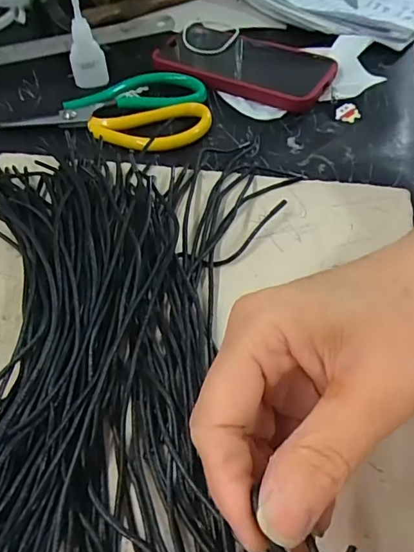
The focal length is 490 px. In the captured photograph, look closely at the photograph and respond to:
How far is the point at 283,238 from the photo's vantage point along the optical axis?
1.013 ft

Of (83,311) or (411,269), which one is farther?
(83,311)

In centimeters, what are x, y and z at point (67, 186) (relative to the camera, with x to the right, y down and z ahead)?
(-9.0, -5.8, 31.5)

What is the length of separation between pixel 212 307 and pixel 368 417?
0.136m

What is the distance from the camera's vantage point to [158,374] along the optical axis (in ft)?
0.794

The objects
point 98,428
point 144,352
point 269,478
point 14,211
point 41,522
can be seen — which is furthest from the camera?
point 14,211

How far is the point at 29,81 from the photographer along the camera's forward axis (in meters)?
0.475

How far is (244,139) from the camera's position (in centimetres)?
41.4

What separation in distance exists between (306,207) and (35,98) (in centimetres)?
29.0

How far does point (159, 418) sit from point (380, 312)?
11.9cm

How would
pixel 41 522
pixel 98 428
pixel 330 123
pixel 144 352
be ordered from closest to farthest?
pixel 41 522
pixel 98 428
pixel 144 352
pixel 330 123

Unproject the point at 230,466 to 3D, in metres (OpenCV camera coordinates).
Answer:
(0.007, 0.059, 0.150)

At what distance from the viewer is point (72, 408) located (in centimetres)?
22.4

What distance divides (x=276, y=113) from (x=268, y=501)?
0.359 metres

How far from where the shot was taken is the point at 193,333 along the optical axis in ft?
0.837

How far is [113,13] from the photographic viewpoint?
533 mm

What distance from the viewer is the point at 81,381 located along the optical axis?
0.763ft

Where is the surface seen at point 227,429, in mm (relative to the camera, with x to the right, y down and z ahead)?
(6, 48, 152)

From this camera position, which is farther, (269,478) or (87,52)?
(87,52)

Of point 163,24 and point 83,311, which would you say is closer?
point 83,311

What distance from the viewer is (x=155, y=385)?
238 mm

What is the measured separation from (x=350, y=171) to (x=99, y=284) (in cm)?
22.1

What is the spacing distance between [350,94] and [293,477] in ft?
1.251
